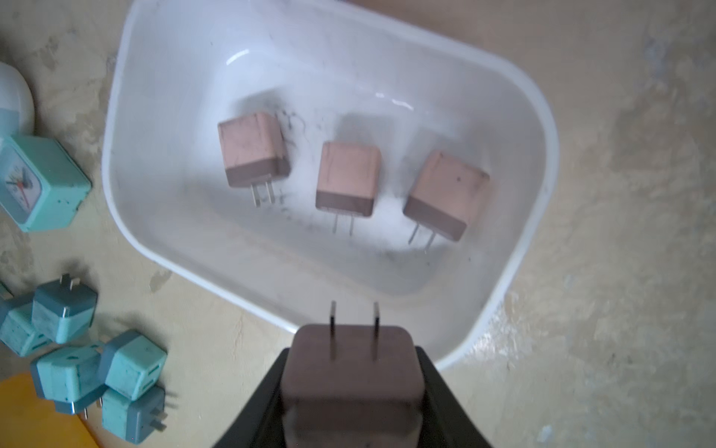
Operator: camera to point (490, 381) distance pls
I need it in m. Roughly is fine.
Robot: 0.20
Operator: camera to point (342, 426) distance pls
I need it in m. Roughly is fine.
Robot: 0.07
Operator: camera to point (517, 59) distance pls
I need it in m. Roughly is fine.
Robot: 0.17
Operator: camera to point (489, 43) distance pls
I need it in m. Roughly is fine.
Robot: 0.17
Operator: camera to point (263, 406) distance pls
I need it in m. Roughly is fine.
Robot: 0.07
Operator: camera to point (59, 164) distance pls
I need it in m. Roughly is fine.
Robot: 0.23
